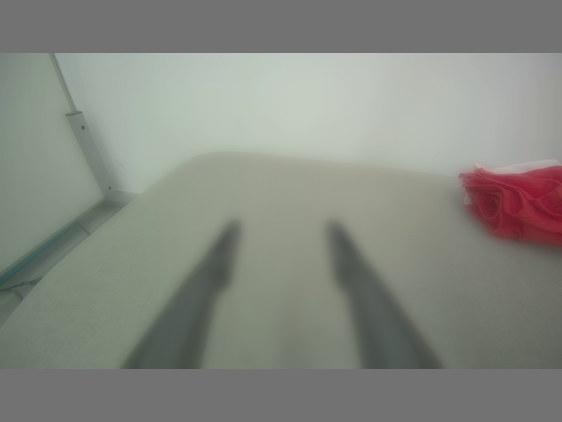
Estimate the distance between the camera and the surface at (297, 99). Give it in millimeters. The depth is 552 mm.
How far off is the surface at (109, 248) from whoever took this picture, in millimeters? 240 mm or so.
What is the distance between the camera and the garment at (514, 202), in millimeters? Around 242 mm.
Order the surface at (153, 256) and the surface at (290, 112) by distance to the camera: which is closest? The surface at (153, 256) is closer.
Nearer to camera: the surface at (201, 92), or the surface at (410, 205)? The surface at (410, 205), it seems.
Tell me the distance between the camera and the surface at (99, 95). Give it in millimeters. I'd estimate 611 mm.
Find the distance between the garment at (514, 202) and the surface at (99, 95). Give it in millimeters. They're about 953 mm apart.
